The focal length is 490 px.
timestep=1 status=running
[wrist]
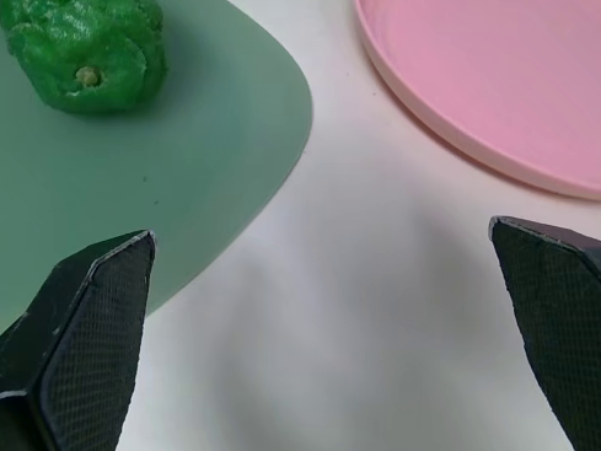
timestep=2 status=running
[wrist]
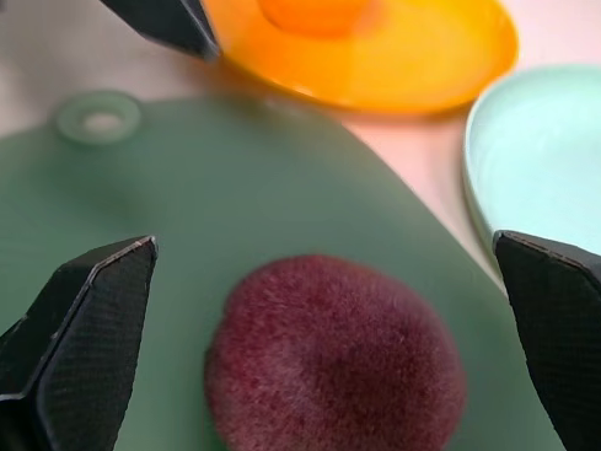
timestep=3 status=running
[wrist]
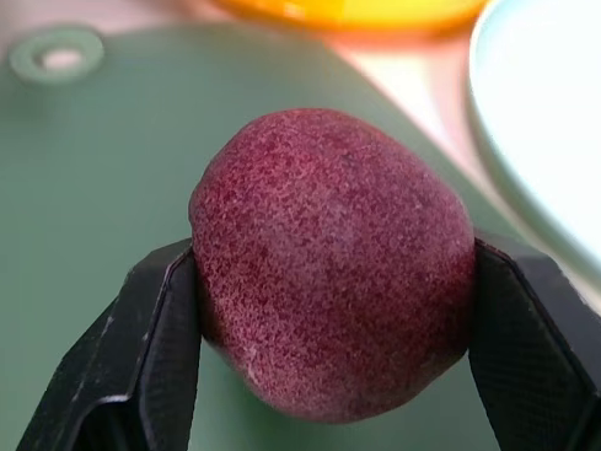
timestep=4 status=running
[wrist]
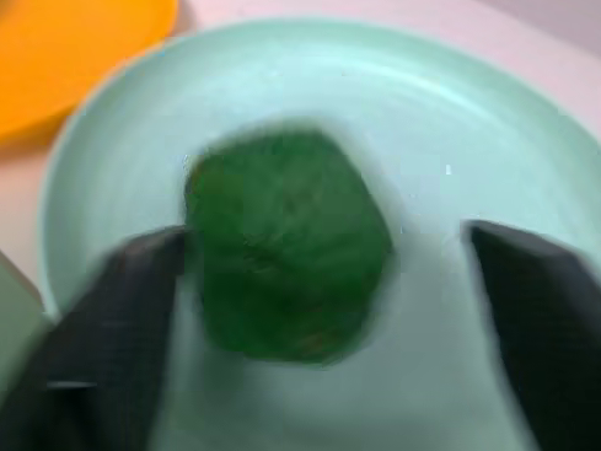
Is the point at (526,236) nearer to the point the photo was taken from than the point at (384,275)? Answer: Yes.
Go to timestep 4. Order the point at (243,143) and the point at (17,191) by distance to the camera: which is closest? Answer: The point at (243,143), I think.
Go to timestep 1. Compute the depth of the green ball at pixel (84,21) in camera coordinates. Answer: Roughly 14.9 centimeters from the viewpoint.
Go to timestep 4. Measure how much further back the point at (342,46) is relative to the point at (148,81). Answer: Roughly 4.7 centimeters.
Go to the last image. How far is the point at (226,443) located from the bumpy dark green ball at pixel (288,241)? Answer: Looks like 5.2 centimeters.
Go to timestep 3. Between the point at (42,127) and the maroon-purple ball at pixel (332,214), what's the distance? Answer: Looks like 14.1 centimeters.
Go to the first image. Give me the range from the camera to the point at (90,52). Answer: It's roughly 15.0 centimeters from the lens.
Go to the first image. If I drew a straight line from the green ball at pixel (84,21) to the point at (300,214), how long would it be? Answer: I'd say 9.9 centimeters.
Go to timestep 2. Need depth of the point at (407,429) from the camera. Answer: The point at (407,429) sits about 11.2 centimeters away.
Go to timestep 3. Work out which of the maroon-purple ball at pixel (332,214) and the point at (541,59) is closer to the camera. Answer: The maroon-purple ball at pixel (332,214) is closer to the camera.
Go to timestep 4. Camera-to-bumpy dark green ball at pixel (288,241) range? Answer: About 10.3 centimeters.
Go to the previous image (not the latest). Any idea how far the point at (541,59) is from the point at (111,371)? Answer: Somewhere around 22.8 centimeters.
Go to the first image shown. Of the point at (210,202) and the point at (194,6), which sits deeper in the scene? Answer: I'd go with the point at (194,6).
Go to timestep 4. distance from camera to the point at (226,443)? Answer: 11.5 centimeters or so.
